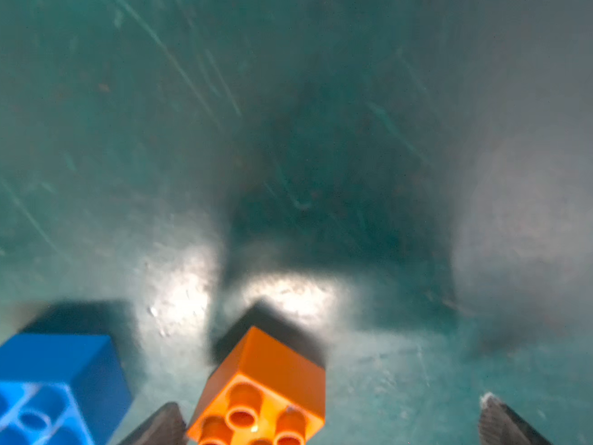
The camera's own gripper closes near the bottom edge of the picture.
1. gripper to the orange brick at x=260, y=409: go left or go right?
Easy: left.
